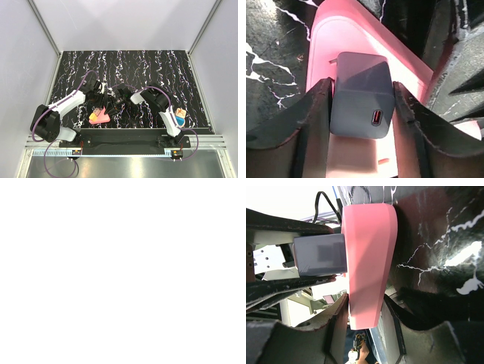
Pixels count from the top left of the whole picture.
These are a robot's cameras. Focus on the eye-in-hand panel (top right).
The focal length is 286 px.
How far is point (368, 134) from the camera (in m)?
0.133
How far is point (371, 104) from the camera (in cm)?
12.6
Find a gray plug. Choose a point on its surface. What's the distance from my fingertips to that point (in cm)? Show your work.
Where the fingertips would meet: at (363, 87), depth ≈ 14.9 cm
Gray plug: at (364, 84), depth ≈ 13.0 cm
Ahead = object depth - fingertip depth = 13.0 - 14.9 = -1.9 cm
Right of the fingertips ≈ 0.1 cm
Down from the fingertips ≈ -0.4 cm
Straight-line distance = √(ahead² + right² + down²) = √((-1.9)² + 0.1² + (-0.4)²) = 1.9 cm
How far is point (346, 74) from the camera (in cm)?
13.5
